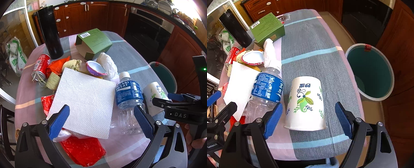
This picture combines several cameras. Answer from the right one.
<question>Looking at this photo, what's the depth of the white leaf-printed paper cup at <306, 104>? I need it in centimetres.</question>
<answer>Approx. 10.9 cm.</answer>
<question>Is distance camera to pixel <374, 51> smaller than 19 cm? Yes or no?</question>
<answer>No.</answer>
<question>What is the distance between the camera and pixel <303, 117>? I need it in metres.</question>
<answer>Approx. 0.100 m.</answer>
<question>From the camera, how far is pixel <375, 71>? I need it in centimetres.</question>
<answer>Approx. 32.3 cm.</answer>
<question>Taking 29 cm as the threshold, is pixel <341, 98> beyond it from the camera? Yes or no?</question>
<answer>No.</answer>
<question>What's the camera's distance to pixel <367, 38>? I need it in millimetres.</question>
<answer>Approx. 493 mm.</answer>
